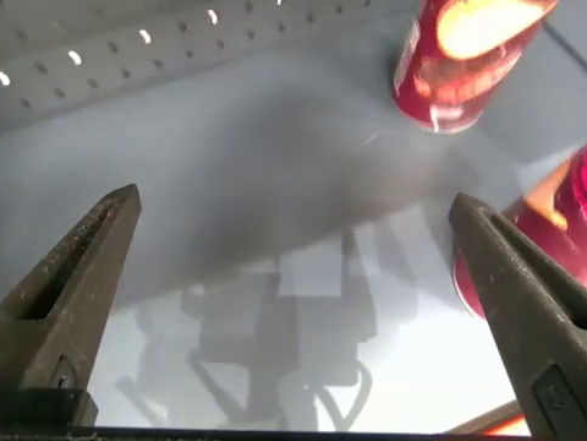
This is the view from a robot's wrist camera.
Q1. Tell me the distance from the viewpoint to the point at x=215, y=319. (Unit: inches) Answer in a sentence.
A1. Looking through the camera, the point at x=215, y=319 is about 9.1 in away.

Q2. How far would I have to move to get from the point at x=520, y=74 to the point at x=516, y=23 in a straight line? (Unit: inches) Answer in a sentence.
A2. The vector from the point at x=520, y=74 to the point at x=516, y=23 has a length of 4.9 in.

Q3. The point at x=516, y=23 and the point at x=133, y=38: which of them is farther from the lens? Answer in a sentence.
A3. Between the point at x=516, y=23 and the point at x=133, y=38, the object deeper in the scene is the point at x=133, y=38.

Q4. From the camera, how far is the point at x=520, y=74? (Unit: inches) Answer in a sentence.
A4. The z-distance from the camera to the point at x=520, y=74 is 12.8 in.

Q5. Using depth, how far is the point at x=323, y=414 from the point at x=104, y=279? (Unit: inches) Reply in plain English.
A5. Straight-line distance, the point at x=323, y=414 to the point at x=104, y=279: 6.3 in.

